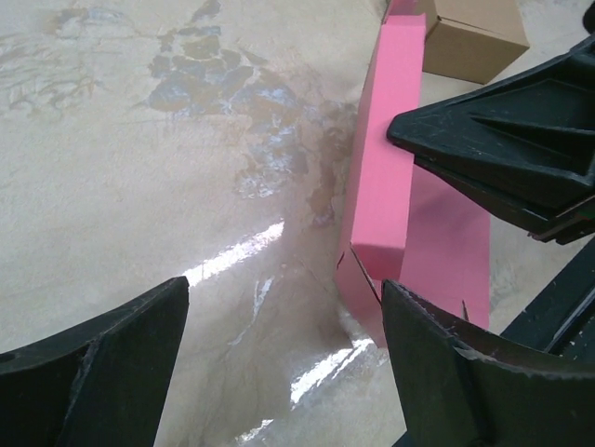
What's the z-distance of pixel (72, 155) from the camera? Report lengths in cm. Its depth is about 21.7 cm.
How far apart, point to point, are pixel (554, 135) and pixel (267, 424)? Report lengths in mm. It's about 199 mm.
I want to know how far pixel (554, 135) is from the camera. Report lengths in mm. Its depth is about 146 mm.
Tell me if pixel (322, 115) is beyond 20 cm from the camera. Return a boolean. true
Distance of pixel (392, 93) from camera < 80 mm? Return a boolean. false
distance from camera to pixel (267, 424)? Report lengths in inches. It's 7.9 in away.
